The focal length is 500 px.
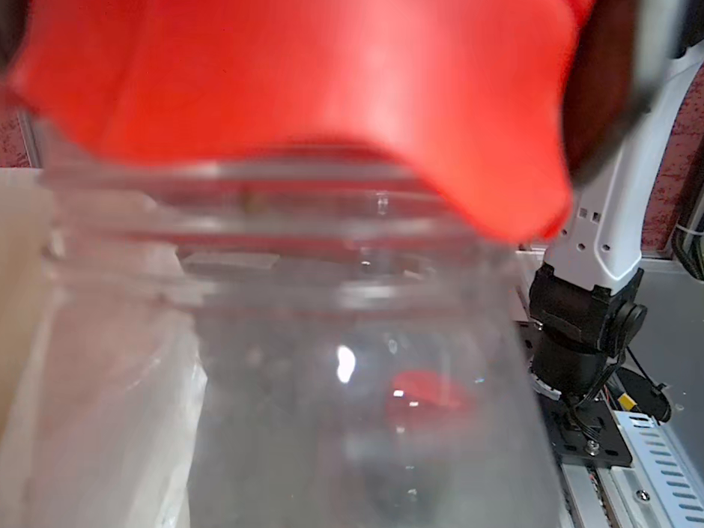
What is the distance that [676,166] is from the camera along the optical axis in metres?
0.798

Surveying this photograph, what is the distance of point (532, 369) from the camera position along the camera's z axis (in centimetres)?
55.4

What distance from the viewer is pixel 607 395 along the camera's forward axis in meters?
0.577

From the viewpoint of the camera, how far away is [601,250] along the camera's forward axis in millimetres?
458

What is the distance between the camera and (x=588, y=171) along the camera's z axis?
0.067 m

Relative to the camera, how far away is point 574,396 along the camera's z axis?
21.16 inches

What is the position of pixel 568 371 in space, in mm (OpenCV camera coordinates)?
(198, 97, 523)

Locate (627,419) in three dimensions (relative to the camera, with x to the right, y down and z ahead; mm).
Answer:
(271, 148, 568)

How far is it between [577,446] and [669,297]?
0.346 meters

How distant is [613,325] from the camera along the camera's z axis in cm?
49.1

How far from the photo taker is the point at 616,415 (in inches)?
22.32

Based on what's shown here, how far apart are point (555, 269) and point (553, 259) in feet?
0.034

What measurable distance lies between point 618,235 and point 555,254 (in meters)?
0.054

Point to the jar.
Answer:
(326, 412)
